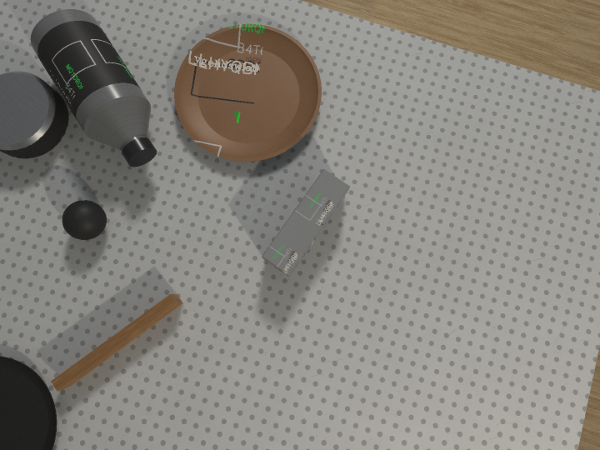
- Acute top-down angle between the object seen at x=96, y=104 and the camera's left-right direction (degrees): 56 deg
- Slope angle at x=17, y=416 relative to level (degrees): 0 deg
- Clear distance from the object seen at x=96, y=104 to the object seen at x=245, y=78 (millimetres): 25 mm
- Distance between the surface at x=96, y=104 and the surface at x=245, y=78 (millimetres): 156 mm
